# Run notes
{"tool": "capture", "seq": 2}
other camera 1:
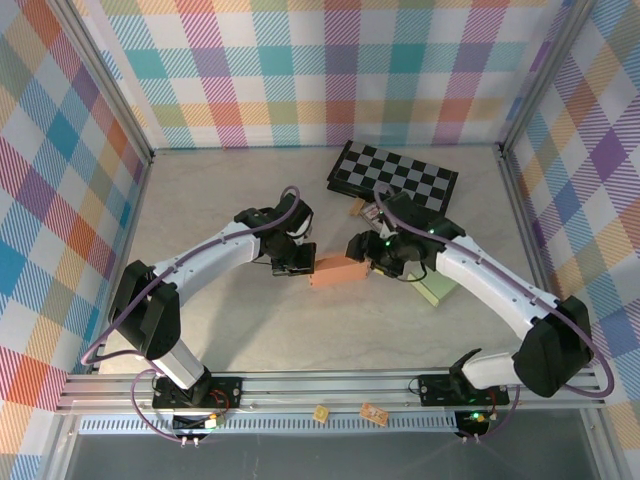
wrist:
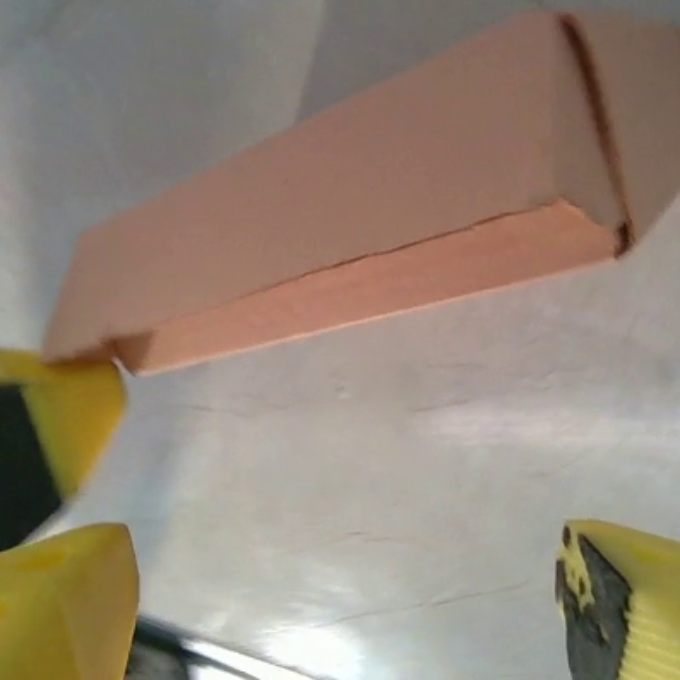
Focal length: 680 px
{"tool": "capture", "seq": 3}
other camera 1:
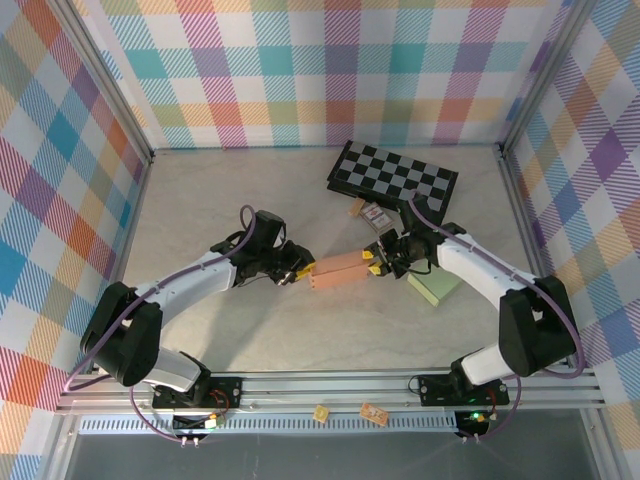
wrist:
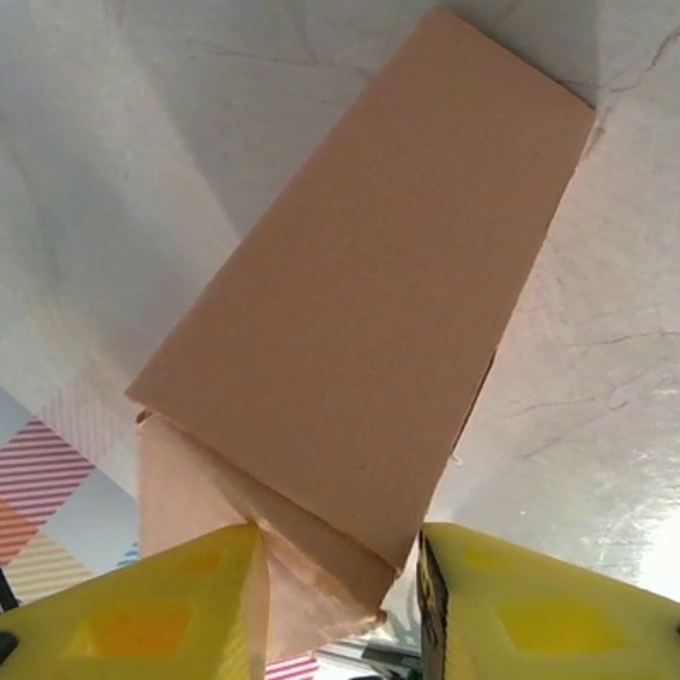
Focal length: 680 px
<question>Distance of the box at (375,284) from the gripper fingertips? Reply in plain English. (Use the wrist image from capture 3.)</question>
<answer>Straight-line range from the fingertips to the box at (375,284): 39mm.</answer>
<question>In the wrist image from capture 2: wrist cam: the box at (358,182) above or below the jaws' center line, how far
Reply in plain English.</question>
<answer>In the end effector frame, the vertical misalignment between the approach axis and the box at (358,182) is 37mm up.</answer>
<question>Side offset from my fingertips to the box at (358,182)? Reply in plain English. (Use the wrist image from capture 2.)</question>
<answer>Relative to the jaws, the side-to-side position of the box at (358,182) is 3mm to the right.</answer>
